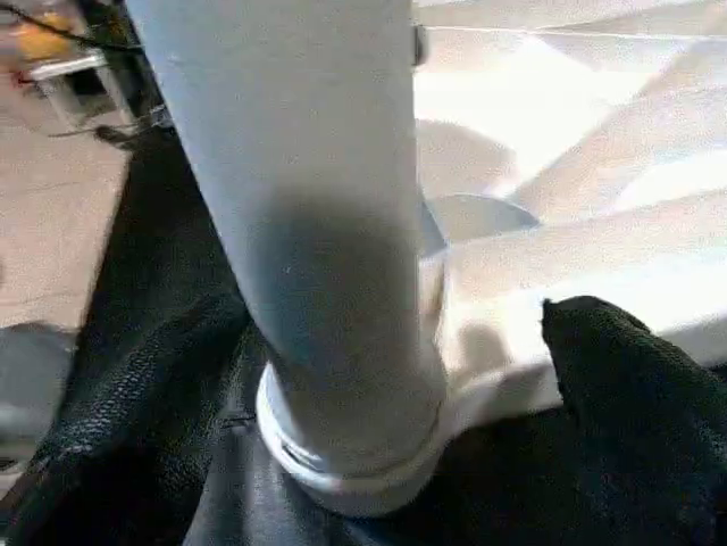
Q: Camera-to-pixel x=546, y=418 range?
A: The camera depth at pixel x=546, y=418 is 17.9 cm.
Q: What's the distance to pixel x=212, y=502 from the camera position?
A: In camera coordinates, pixel x=212, y=502 has a depth of 16.7 cm.
Q: Kindly provide the distance between pixel x=206, y=287 and pixel x=557, y=412.
A: Pixel x=206, y=287 and pixel x=557, y=412 sit about 17.7 cm from each other.
